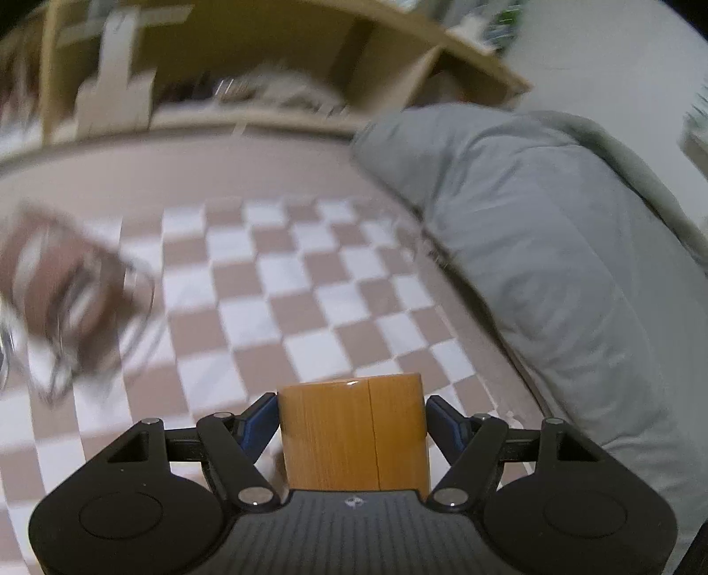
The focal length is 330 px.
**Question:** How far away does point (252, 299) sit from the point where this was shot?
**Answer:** about 247 mm

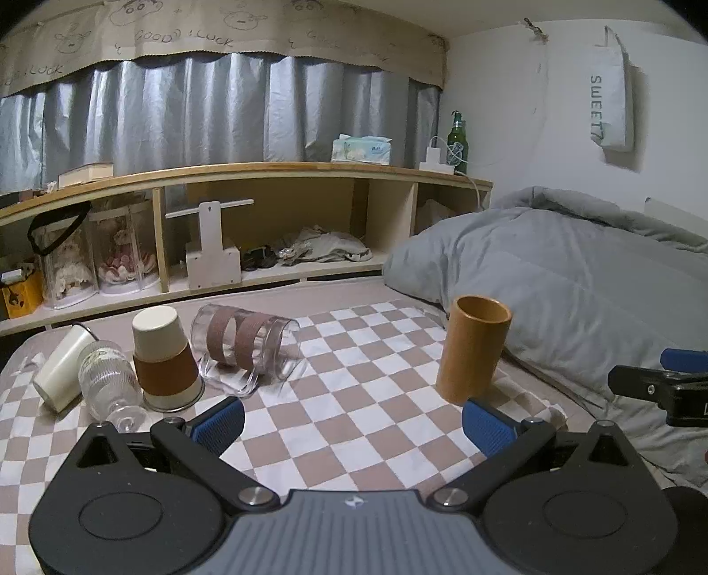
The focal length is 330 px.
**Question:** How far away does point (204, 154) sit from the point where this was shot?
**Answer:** about 848 mm

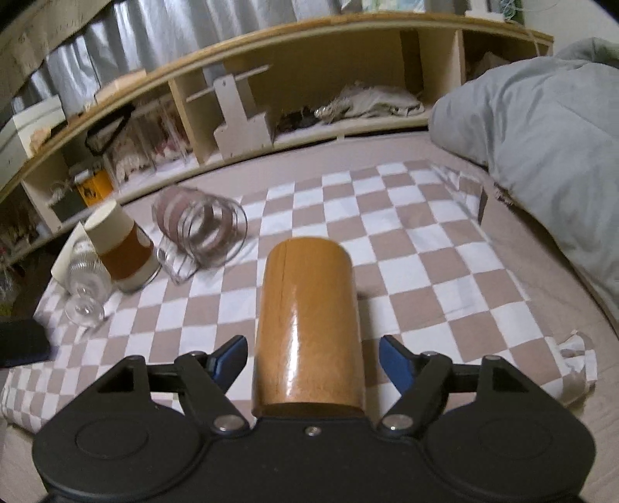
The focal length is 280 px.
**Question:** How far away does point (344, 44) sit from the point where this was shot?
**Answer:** about 668 mm

